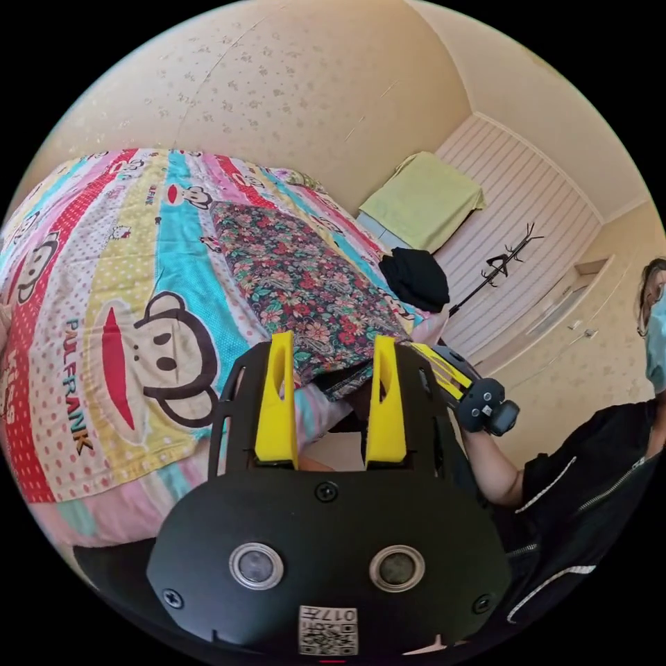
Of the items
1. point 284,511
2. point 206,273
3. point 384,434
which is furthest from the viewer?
point 206,273

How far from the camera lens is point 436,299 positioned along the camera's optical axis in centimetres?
84.9

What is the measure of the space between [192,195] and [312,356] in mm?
701

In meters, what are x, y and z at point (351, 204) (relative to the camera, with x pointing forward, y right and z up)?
(2.054, 0.173, 1.659)

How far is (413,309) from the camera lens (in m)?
0.800

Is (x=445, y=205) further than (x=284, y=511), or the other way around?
(x=445, y=205)

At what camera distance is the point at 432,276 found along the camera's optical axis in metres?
0.848

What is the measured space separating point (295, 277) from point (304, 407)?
0.813 feet

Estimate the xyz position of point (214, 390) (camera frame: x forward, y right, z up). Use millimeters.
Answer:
(207, -149, -62)

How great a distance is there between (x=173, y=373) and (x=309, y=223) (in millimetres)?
844

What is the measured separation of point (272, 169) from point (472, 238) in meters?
2.449

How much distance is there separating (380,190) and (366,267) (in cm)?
194.6

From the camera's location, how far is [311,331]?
311 mm

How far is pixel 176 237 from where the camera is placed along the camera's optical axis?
322 millimetres

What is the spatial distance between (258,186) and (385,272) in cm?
86.2

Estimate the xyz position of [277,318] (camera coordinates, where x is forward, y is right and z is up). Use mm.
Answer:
(297, -94, 33)

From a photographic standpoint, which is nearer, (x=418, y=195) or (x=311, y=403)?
(x=311, y=403)

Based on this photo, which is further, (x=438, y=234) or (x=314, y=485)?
(x=438, y=234)

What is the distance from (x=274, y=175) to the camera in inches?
46.09

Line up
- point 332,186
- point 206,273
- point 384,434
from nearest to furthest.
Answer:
1. point 384,434
2. point 206,273
3. point 332,186

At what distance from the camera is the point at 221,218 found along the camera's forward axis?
0.396 metres

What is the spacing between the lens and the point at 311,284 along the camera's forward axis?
384 mm

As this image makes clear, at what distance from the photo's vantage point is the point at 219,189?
1.964 ft
